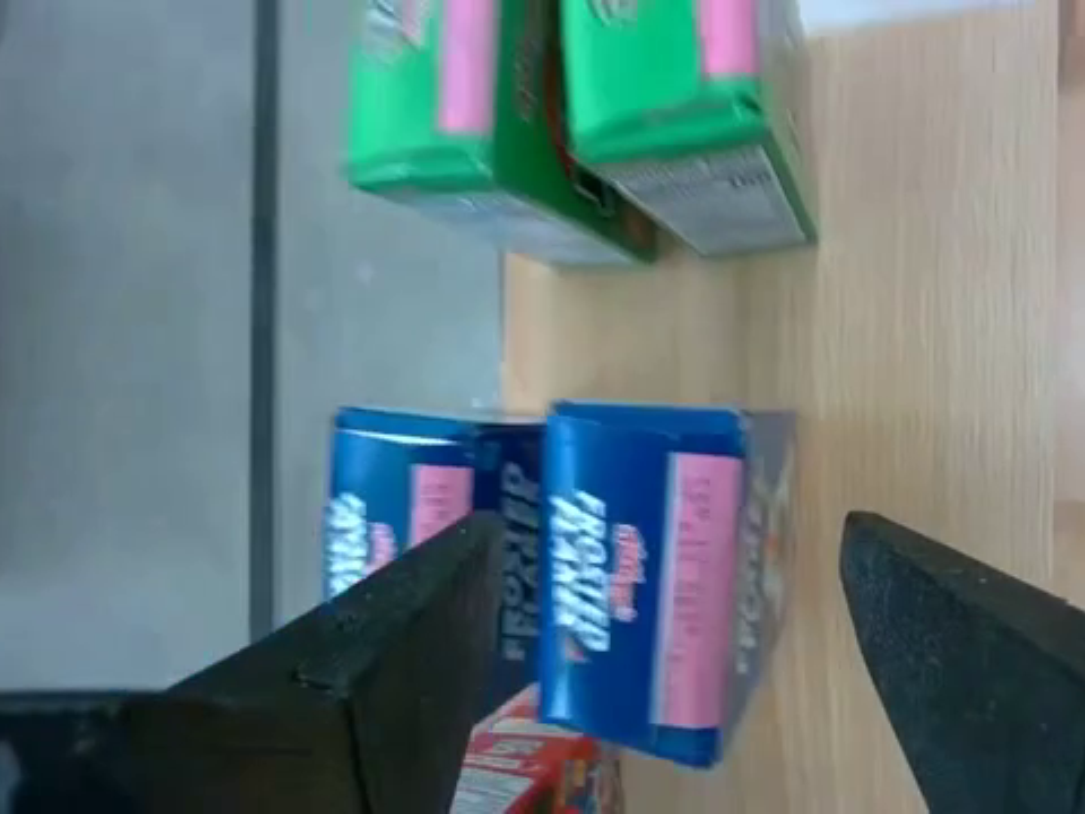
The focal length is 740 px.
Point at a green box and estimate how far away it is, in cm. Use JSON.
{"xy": [457, 87], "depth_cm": 16.2}
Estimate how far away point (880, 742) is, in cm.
24.9
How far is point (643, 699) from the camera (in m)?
0.146
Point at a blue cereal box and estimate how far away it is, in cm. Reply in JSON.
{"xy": [670, 475], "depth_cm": 14.5}
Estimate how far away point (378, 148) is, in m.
0.170
